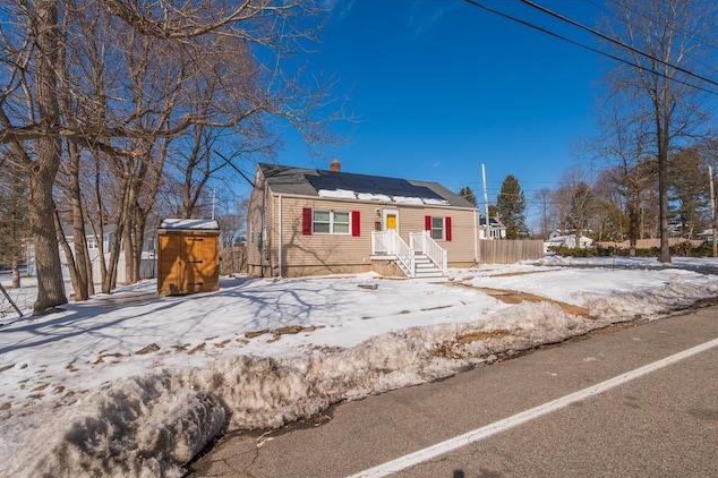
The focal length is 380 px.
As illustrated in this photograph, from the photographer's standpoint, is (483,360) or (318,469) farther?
(483,360)

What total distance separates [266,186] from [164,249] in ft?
22.2

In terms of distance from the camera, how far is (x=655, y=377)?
3.80 m

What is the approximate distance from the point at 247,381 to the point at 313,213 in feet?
41.2

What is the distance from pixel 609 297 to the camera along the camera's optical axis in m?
7.84

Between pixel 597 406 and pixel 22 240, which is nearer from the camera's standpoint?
pixel 597 406

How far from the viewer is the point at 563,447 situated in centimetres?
260

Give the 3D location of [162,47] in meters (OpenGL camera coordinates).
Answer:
(-4.17, 4.07, -8.04)

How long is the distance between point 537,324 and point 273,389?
436 centimetres

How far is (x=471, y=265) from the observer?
64.0 feet

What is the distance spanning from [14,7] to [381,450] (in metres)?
7.70

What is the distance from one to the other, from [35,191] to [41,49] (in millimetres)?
3809

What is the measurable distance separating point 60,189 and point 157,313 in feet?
40.7

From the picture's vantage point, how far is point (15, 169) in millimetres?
9884

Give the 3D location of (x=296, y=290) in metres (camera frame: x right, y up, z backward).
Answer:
(-1.62, -1.33, -9.73)

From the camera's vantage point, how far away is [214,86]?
8392mm

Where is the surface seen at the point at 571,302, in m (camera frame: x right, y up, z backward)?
(4.39, -1.32, -7.81)

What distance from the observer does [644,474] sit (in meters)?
2.27

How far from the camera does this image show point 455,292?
9150mm

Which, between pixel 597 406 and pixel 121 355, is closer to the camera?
pixel 597 406

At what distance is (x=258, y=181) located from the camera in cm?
1872

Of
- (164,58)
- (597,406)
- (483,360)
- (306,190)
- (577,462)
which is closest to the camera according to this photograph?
(577,462)

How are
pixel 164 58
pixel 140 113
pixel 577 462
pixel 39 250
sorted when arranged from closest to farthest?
pixel 577 462
pixel 140 113
pixel 39 250
pixel 164 58
